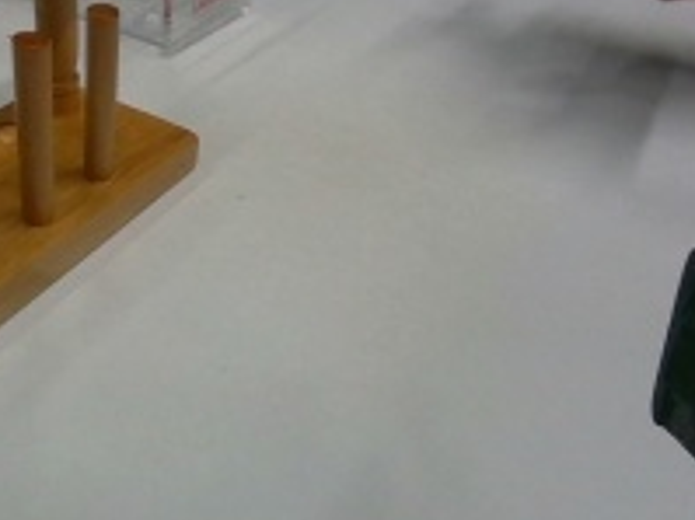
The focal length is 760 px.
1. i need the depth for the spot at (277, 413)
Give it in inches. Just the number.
7.9
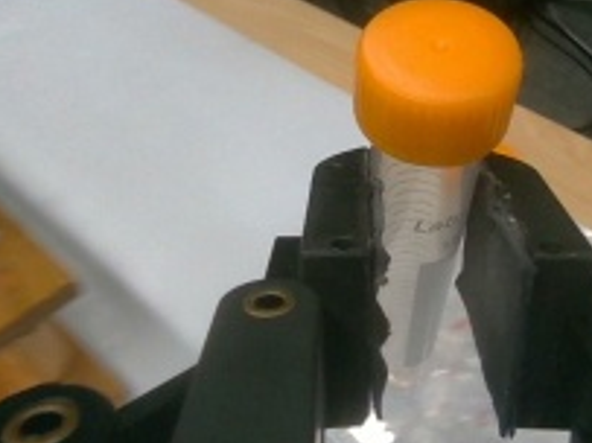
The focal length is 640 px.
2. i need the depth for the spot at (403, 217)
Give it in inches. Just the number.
3.4
